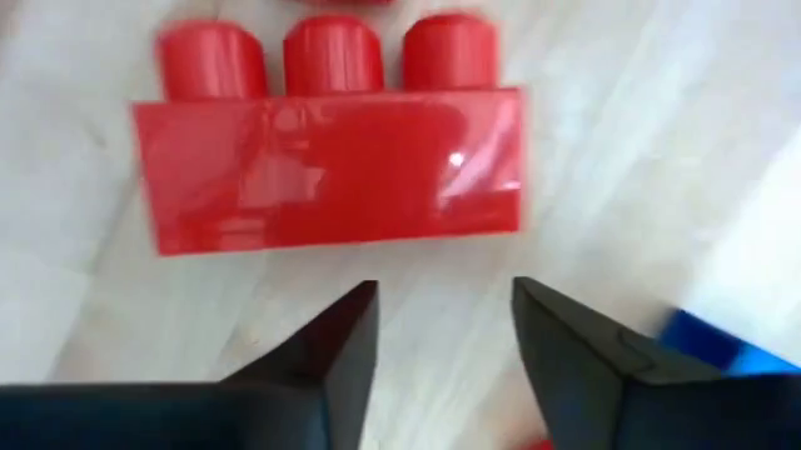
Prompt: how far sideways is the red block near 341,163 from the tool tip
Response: Left 2.6 cm.

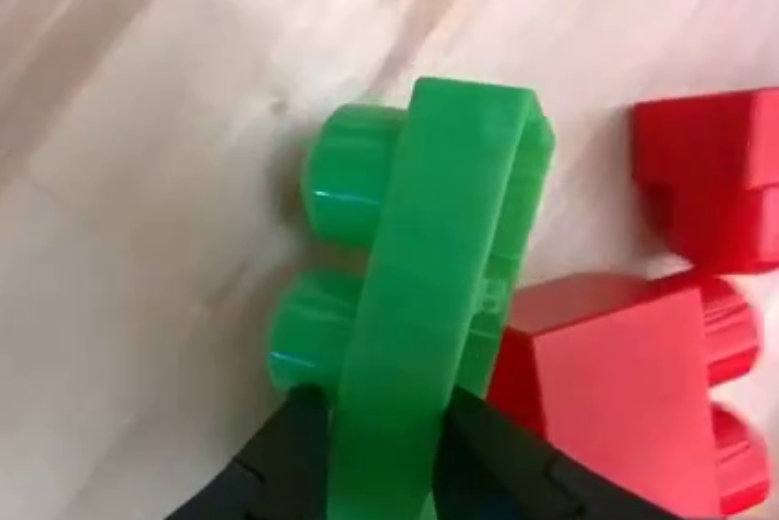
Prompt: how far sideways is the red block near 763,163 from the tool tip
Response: Right 7.2 cm.

